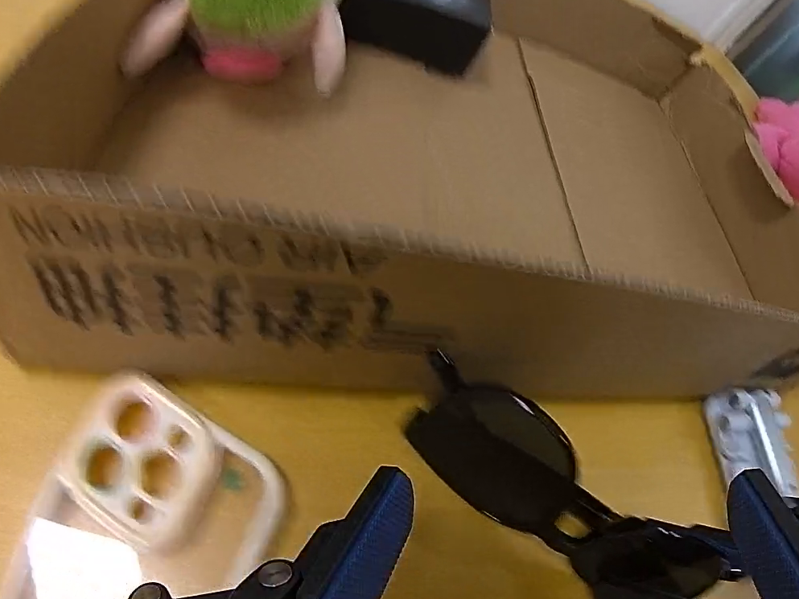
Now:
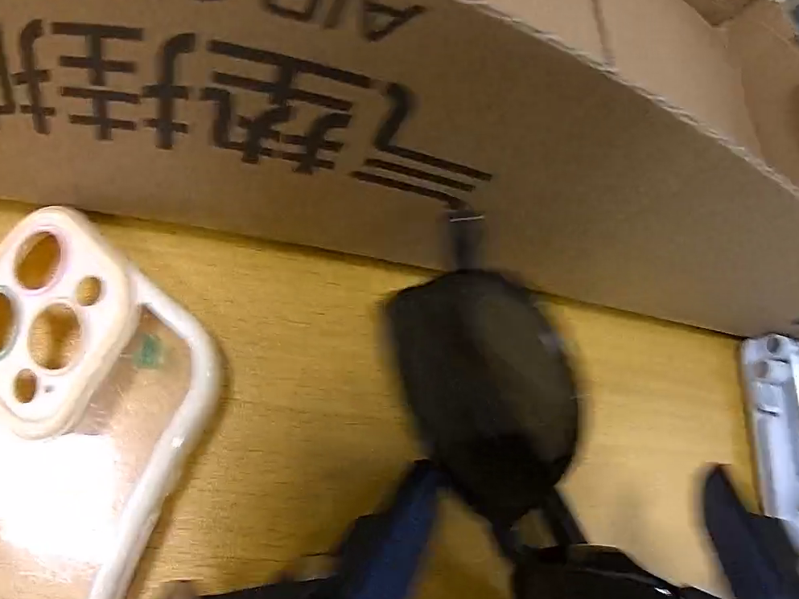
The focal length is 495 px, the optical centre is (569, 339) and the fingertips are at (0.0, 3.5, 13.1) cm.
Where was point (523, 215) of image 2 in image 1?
[498, 347]
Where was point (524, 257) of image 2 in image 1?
[507, 372]
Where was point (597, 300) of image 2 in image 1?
[571, 392]
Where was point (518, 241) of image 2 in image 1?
[500, 363]
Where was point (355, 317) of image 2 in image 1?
[386, 439]
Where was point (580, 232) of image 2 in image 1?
[546, 351]
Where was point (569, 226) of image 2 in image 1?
[530, 354]
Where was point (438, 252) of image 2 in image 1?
[440, 381]
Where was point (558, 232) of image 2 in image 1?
[528, 353]
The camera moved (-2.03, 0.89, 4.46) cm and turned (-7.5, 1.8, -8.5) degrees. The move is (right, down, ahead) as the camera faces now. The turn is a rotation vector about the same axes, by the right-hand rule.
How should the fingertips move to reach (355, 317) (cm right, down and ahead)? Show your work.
Match in image 1: (386, 439)
Lens distortion: too large to triangulate
Estimated depth ≈ 12.5 cm
Right of the camera ≈ -5.8 cm
Down from the camera ≈ -0.6 cm
Offset = (right, down, depth) - fingertips = (-5.8, -0.6, 12.5) - (0.0, 3.5, 13.1) = (-5.8, -4.1, -0.6) cm
Between the fingers? no
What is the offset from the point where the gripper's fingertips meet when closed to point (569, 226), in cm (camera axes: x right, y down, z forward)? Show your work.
Match in image 1: (530, 354)
Lens distortion: small
Without the rotation = (530, 354) rotated by (7.5, -1.8, 8.5) degrees = (517, 282)
Shift in y = 282 - 226 = 56 px
Pixels from centre = 282 - 339 = -57 px
Depth = (focal length * move down - pixels from centre * move ahead) / shift = (495 * 0.89 - (-57) * 4.46) / 56 = (440.55 - (-254.22)) / 56 = 694.77 / 56 = 12.4 cm
Right of the camera = (x - centre x) * depth / focal length = (569 - 569) * 12.4 / 495 = 0.0 cm
Down from the camera = (y - centre y) * depth / focal length = (226 - 339) * 12.4 / 495 = -2.8 cm
Offset = (right, down, depth) - fingertips = (0.0, -2.8, 12.4) - (0.0, 3.5, 13.1) = (0.0, -6.3, -0.7) cm
Between the fingers? no
